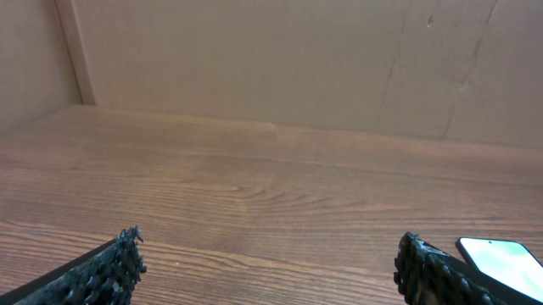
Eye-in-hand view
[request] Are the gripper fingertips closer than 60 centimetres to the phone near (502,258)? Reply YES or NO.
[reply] YES
